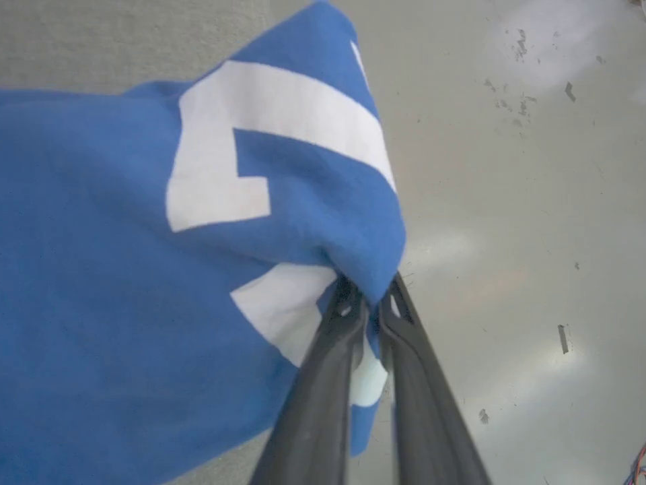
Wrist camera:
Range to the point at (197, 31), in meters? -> 0.180
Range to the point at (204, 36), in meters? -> 0.181
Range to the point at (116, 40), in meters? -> 0.162
